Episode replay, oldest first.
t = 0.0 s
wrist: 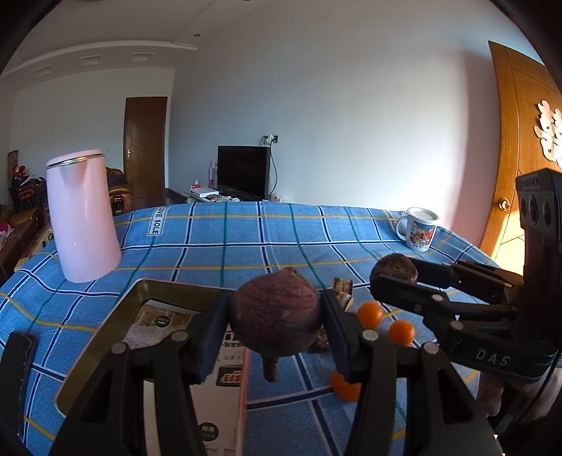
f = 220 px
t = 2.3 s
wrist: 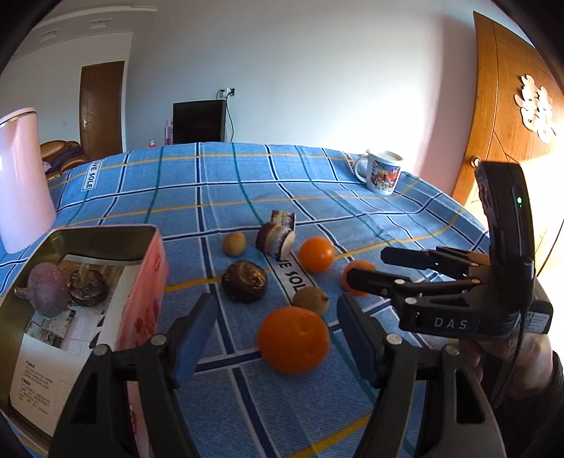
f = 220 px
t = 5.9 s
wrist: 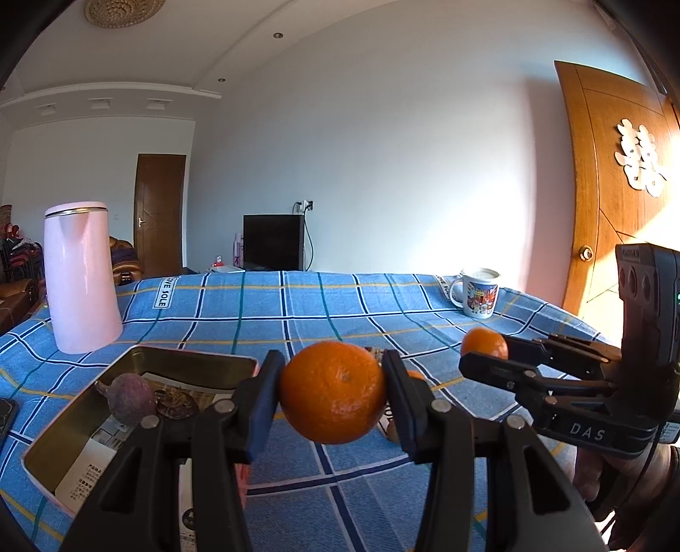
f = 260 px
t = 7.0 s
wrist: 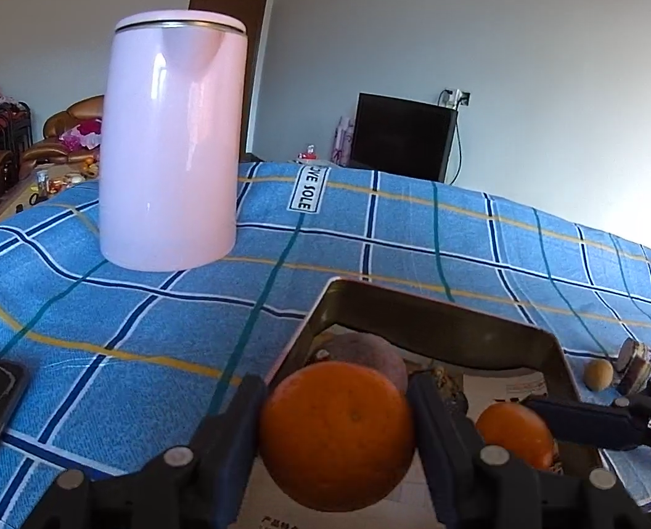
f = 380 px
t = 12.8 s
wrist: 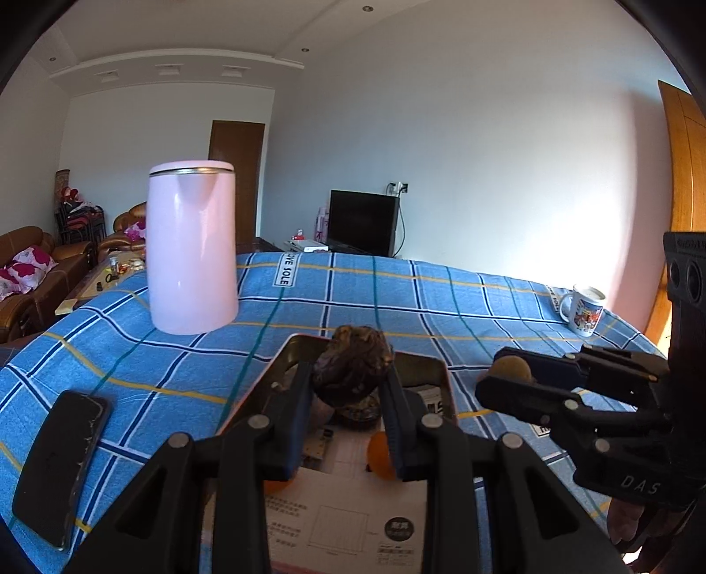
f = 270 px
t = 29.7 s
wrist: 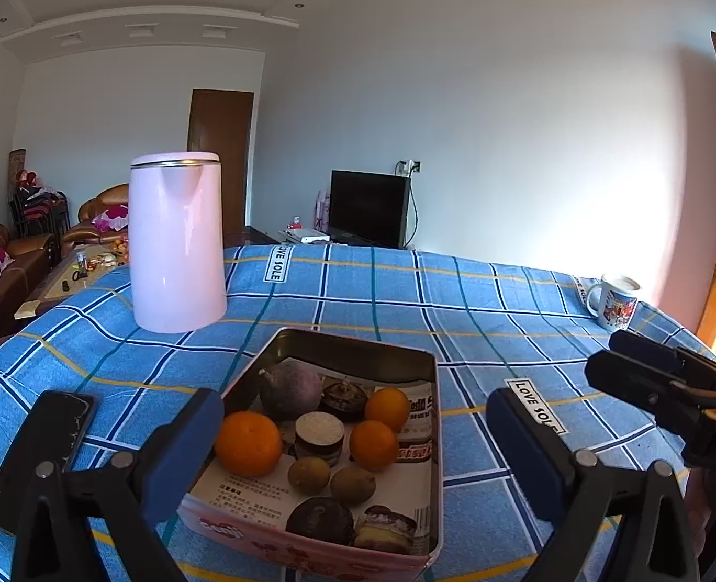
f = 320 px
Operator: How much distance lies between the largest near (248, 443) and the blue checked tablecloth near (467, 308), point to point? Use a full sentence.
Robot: From the largest near (248, 443) to the blue checked tablecloth near (467, 308) it is 415 mm.
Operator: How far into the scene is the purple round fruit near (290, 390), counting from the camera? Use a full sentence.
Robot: The purple round fruit near (290, 390) is at a depth of 222 mm.
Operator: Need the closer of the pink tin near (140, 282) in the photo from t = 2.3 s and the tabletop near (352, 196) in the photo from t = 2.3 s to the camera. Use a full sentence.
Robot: Comparing the pink tin near (140, 282) in the photo from t = 2.3 s and the tabletop near (352, 196) in the photo from t = 2.3 s, the smaller distance from the camera belongs to the pink tin.
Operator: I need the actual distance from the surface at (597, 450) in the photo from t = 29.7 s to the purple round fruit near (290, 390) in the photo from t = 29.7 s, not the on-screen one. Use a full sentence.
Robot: A string stretched from the surface at (597, 450) in the photo from t = 29.7 s to the purple round fruit near (290, 390) in the photo from t = 29.7 s would measure 286 mm.
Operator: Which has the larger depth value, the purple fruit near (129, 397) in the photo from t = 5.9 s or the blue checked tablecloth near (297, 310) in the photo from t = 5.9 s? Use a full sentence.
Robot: Of the purple fruit near (129, 397) in the photo from t = 5.9 s and the blue checked tablecloth near (297, 310) in the photo from t = 5.9 s, the camera is farther from the blue checked tablecloth.
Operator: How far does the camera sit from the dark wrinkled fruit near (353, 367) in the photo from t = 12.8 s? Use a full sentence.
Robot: From where the picture was taken, the dark wrinkled fruit near (353, 367) in the photo from t = 12.8 s is about 100 mm away.
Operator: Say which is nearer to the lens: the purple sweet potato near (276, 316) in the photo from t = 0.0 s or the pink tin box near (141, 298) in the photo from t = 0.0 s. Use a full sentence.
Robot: Out of the purple sweet potato near (276, 316) in the photo from t = 0.0 s and the pink tin box near (141, 298) in the photo from t = 0.0 s, closest to the camera is the purple sweet potato.
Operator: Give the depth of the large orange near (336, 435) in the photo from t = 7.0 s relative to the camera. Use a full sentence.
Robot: From the lens, the large orange near (336, 435) in the photo from t = 7.0 s is about 87 mm away.
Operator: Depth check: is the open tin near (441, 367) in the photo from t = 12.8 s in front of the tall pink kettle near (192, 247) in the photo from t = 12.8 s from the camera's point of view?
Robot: yes
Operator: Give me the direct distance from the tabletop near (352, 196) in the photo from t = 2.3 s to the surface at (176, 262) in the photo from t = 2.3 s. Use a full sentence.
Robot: Taking depth into account, the tabletop near (352, 196) in the photo from t = 2.3 s and the surface at (176, 262) in the photo from t = 2.3 s are 352 mm apart.
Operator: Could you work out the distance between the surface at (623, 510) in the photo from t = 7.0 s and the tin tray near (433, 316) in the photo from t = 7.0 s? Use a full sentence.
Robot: The distance from the surface at (623, 510) in the photo from t = 7.0 s to the tin tray near (433, 316) in the photo from t = 7.0 s is 180 mm.
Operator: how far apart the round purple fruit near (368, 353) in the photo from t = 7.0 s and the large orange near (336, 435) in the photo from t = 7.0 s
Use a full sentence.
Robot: Going straight from the round purple fruit near (368, 353) in the photo from t = 7.0 s to the large orange near (336, 435) in the photo from t = 7.0 s covers 83 mm.
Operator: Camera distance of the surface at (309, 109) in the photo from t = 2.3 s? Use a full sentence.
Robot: The range from the camera to the surface at (309, 109) in the photo from t = 2.3 s is 1164 mm.
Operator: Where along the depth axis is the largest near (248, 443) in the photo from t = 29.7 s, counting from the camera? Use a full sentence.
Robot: The largest near (248, 443) in the photo from t = 29.7 s is at a depth of 176 mm.
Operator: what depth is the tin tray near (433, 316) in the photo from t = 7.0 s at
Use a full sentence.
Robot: From the lens, the tin tray near (433, 316) in the photo from t = 7.0 s is about 224 mm away.
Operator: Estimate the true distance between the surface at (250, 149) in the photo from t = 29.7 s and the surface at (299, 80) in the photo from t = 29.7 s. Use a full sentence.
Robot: The real-world distance between the surface at (250, 149) in the photo from t = 29.7 s and the surface at (299, 80) in the photo from t = 29.7 s is approximately 1508 mm.
